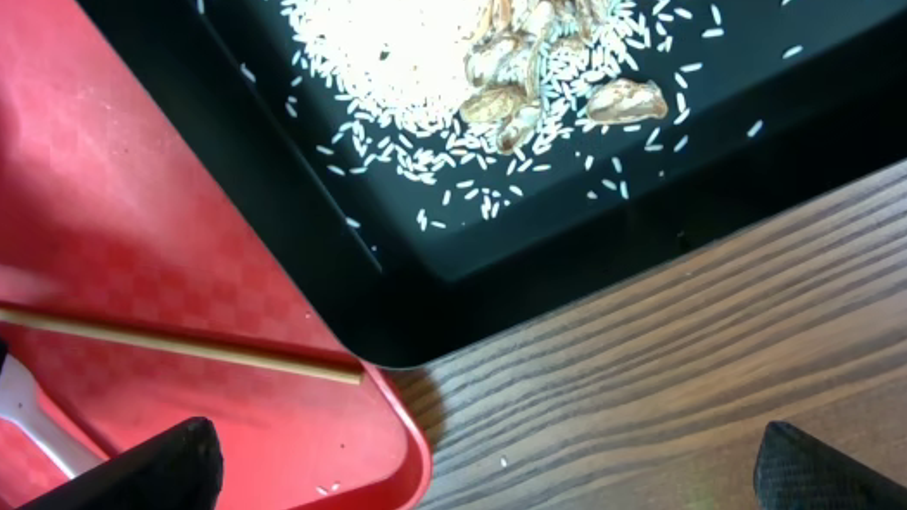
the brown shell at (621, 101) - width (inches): 0.6
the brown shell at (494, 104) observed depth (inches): 7.9
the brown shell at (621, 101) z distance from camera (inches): 7.8
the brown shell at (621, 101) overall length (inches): 1.1
